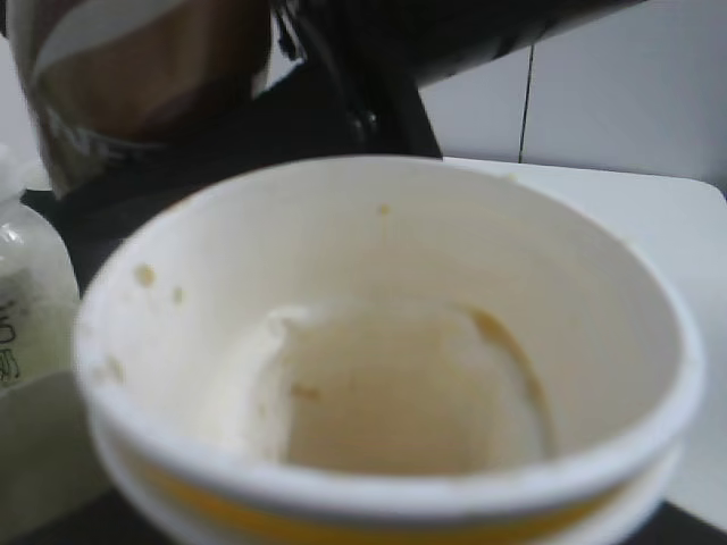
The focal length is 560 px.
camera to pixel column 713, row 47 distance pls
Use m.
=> That's 0.581 m.
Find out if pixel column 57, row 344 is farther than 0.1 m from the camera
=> Yes.
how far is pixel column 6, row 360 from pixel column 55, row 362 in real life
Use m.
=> Around 0.019 m.
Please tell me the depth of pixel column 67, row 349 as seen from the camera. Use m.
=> Pixel column 67, row 349 sits about 0.250 m away.
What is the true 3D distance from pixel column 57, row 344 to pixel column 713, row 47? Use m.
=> Straight line: 0.649 m.
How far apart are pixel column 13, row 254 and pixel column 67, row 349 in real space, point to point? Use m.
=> Estimated: 0.049 m.
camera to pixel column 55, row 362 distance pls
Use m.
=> I'd say 0.244 m.
